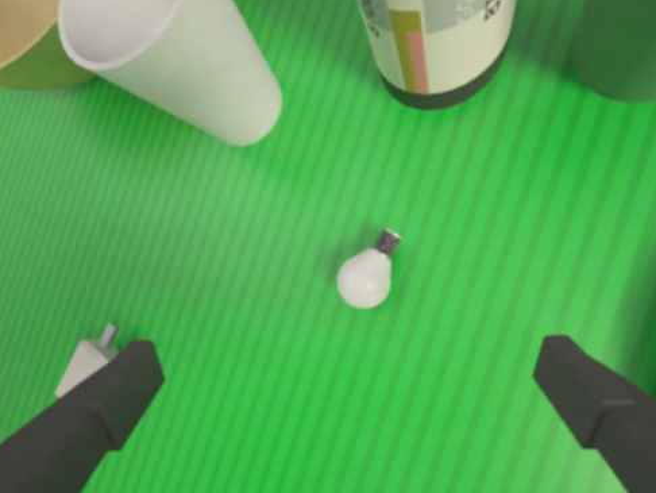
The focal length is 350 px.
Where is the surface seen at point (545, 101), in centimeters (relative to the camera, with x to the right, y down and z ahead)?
(10.3, -6.7, 16.8)

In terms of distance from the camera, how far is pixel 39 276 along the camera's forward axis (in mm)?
271

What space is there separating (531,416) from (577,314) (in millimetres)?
49

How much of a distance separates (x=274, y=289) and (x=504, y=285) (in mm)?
120

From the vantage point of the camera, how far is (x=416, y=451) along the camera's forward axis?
0.157 m

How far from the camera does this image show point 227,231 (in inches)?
8.57

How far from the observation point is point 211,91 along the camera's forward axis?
0.557 feet

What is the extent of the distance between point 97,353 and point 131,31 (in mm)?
182

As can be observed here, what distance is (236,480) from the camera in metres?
0.185

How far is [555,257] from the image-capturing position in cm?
15.3

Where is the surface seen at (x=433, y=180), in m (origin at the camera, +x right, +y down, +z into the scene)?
(0.054, -0.033, 0.179)

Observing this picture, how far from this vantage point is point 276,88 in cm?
21.3

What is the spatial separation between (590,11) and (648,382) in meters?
0.147

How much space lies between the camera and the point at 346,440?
16.9 cm
